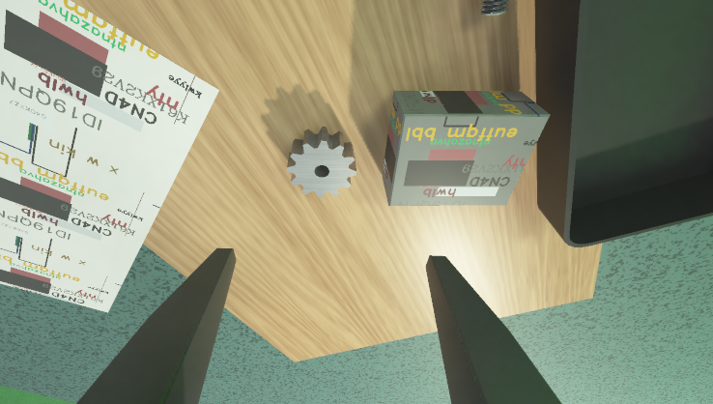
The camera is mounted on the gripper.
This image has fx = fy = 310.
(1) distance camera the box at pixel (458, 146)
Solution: approx. 173 millimetres
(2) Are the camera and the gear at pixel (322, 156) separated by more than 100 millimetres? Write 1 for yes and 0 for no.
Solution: 1
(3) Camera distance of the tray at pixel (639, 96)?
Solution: approx. 196 millimetres
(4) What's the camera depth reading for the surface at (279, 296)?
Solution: approx. 315 millimetres
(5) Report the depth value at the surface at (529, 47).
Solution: approx. 174 millimetres
